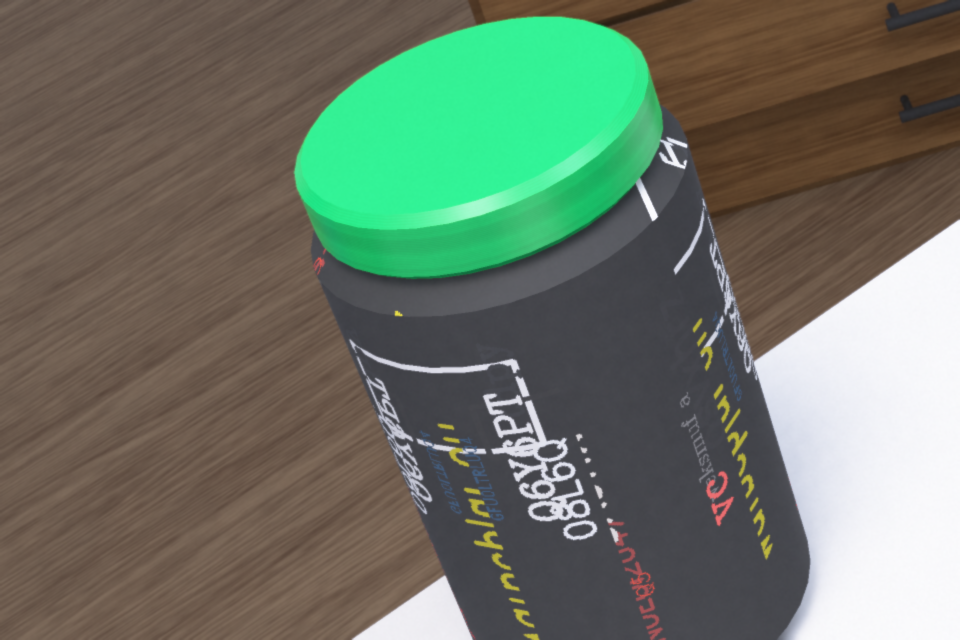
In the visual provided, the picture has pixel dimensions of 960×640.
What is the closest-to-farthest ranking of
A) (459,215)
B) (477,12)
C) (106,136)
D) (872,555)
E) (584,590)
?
1. (459,215)
2. (584,590)
3. (872,555)
4. (477,12)
5. (106,136)

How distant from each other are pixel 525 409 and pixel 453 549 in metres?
0.051

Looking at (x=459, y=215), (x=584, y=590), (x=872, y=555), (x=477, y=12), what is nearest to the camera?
(x=459, y=215)

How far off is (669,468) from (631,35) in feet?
4.945

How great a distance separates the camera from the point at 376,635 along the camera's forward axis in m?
0.532

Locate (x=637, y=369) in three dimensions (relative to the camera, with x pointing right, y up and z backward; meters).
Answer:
(0.030, -0.009, -0.432)

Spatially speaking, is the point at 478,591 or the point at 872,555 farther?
the point at 872,555

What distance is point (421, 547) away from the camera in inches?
73.80

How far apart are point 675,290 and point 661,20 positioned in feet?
4.959

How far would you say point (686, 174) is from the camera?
435mm

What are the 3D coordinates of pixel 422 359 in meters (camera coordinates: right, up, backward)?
(-0.011, -0.008, -0.429)

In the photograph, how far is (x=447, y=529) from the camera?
18.28 inches

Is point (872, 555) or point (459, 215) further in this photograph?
point (872, 555)

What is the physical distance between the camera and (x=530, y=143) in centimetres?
42.0

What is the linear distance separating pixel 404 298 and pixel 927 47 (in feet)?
5.225

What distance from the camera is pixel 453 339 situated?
42.3 cm

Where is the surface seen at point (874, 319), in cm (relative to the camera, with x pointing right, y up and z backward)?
(10.0, 0.0, -57.1)

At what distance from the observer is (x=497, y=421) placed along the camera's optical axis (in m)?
0.433

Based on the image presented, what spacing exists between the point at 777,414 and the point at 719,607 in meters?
0.095

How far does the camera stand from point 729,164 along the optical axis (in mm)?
2088

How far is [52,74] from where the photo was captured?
285.7cm

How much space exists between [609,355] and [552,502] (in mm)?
35
